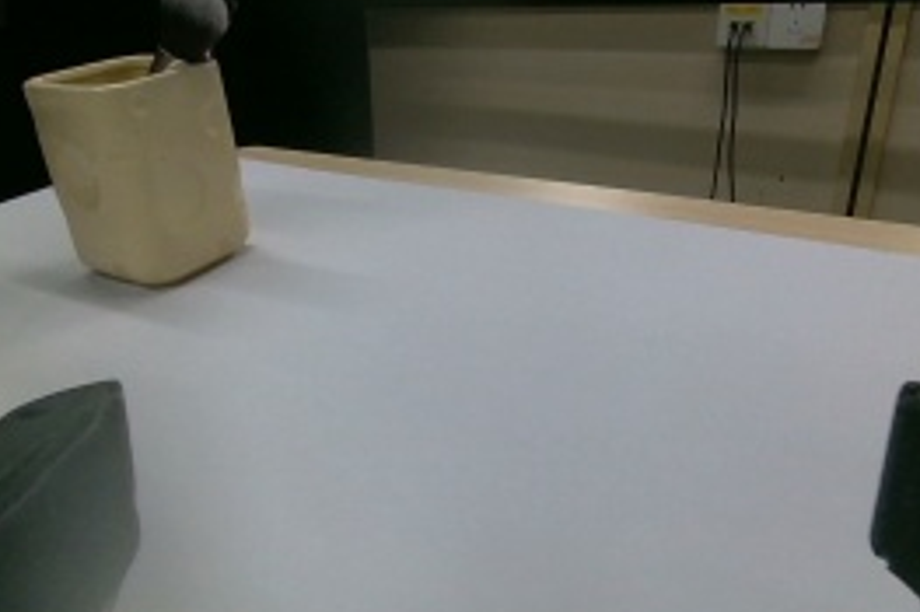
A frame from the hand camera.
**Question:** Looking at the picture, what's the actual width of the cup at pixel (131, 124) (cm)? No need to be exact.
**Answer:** 10 cm or so.

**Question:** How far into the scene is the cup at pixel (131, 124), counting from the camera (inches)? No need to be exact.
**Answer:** Approximately 15 in.

